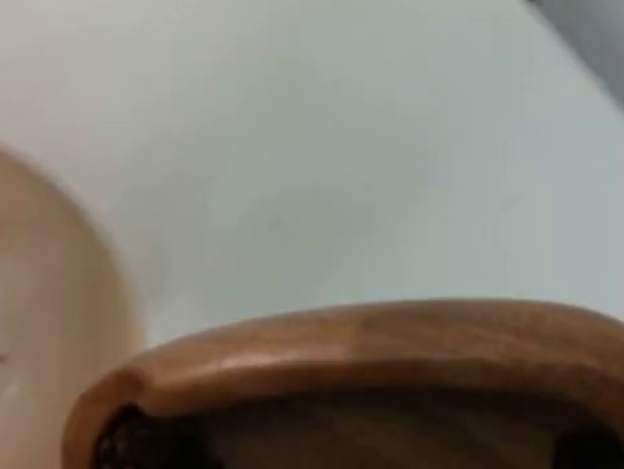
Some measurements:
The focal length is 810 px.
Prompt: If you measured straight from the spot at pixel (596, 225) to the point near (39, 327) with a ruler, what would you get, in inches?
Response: 12.7

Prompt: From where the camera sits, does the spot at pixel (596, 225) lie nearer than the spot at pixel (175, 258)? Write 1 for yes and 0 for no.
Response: 0

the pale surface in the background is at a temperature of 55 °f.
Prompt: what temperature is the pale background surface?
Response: it's at 55 °f.

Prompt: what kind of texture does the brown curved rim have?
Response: smooth, glossy wood grain look

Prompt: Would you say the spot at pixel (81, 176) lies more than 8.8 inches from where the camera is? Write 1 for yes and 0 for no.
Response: 1

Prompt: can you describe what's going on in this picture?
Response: a brown, wooden-looking object with a curved, glossy rim sits close to the camera at the bottom, with dark areas inside it. a pale beige rounded item is partly visible at the left edge, and behind them is a plain, whitish surface. the view is a bit blurry.

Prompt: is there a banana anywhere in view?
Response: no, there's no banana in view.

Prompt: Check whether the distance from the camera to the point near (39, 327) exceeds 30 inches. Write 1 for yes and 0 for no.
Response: 0

